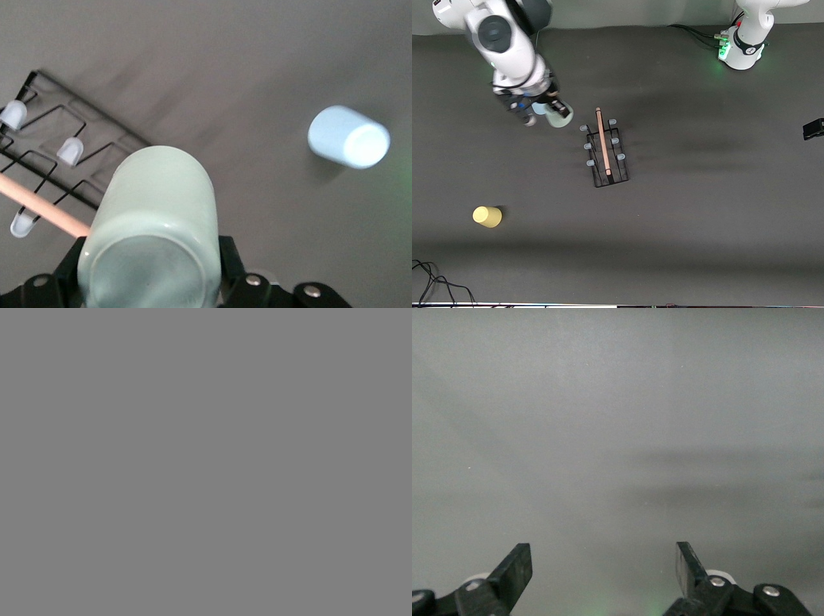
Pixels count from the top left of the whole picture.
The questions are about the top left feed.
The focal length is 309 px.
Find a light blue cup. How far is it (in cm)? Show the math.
Location: (348, 138)
Edges: (311, 122), (385, 154)
Apparent span = √((385 - 311)² + (154 - 122)²) = 81 px
True span ≈ 10.3 cm
Depth = focal length · true span / apparent span = 309 · 10.3 / 81 = 39.3 cm
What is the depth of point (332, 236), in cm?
50.8
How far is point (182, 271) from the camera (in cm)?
11.7
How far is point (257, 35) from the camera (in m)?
0.417
